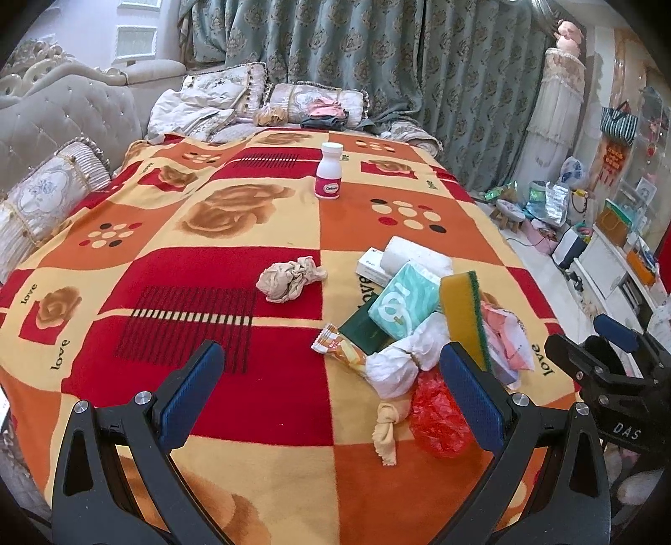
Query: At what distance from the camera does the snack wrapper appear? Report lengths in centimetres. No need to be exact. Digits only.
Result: 23
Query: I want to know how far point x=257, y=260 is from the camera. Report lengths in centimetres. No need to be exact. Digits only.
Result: 33
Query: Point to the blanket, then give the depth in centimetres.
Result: x=235, y=474, 15 cm
